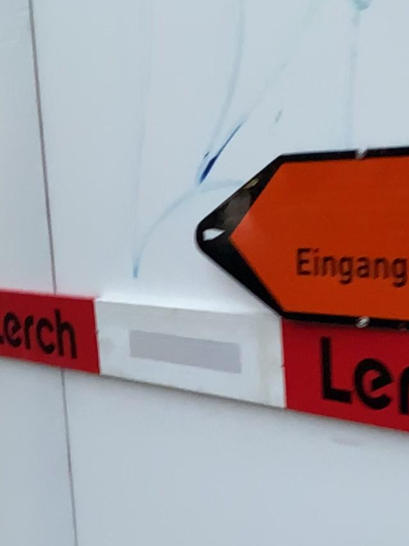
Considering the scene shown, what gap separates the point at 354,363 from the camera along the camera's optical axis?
1.46 m

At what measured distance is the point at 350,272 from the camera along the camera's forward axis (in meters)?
1.43

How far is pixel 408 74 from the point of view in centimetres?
135

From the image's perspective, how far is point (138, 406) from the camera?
1.92 metres

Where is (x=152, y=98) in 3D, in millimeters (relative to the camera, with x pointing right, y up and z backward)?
(-88, 298, -1784)

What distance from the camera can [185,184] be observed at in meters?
1.74

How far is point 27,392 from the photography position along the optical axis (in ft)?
7.30

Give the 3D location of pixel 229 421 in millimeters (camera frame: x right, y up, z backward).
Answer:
(42, -250, -1720)

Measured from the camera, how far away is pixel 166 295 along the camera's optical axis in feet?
5.95

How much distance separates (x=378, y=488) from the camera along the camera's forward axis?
1462 millimetres

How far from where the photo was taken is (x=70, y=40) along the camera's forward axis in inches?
75.9

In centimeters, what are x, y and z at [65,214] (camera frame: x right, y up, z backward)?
(-27, 11, -201)
